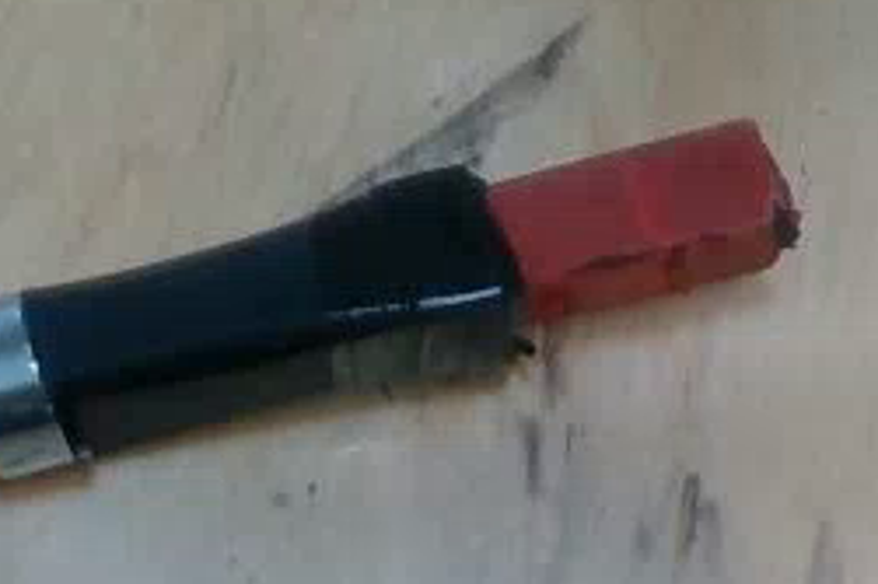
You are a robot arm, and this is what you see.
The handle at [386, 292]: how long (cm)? ~7.1 centimetres.
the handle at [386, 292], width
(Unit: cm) ~2.6 centimetres.
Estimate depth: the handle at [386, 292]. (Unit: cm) ~32.3 centimetres.
